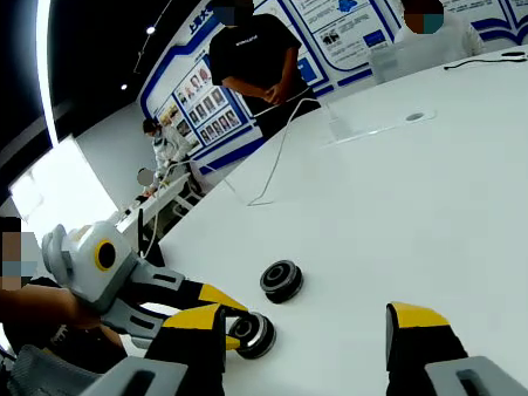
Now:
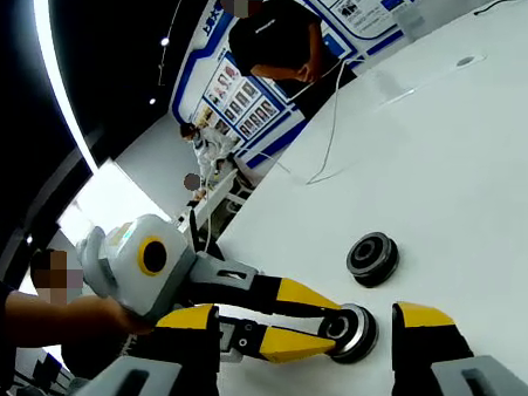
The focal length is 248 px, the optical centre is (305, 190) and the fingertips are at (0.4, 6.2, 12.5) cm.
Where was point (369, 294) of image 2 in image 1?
[273, 308]
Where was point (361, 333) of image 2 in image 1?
[259, 336]
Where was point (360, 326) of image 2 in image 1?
[259, 330]
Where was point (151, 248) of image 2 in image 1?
[105, 248]
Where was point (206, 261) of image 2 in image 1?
[144, 267]
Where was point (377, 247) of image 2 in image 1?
[285, 272]
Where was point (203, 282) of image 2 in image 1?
[140, 283]
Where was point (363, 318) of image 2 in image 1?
[263, 324]
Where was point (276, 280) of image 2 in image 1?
[199, 285]
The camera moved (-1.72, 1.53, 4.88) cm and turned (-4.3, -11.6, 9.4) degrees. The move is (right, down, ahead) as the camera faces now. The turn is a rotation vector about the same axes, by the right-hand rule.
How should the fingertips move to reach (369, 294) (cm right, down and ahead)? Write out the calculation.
Same point in image 1: (273, 308)
Lens distortion: too large to triangulate
Depth: about 18.0 cm
Right of the camera: about 5.1 cm
Down from the camera: about 8.3 cm
From the fingertips = (right, down, depth) - fingertips = (5.1, 8.3, 18.0) - (0.4, 6.2, 12.5) = (4.7, 2.1, 5.5) cm
Between the fingers? no
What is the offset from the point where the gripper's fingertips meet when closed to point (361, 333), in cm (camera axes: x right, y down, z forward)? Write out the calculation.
Same point in image 1: (259, 336)
Lens distortion: too large to triangulate
Depth: about 13.4 cm
Right of the camera: about 3.5 cm
Down from the camera: about 9.0 cm
From the fingertips = (right, down, depth) - fingertips = (3.5, 9.0, 13.4) - (0.4, 6.2, 12.5) = (3.1, 2.8, 0.9) cm
Between the fingers? no
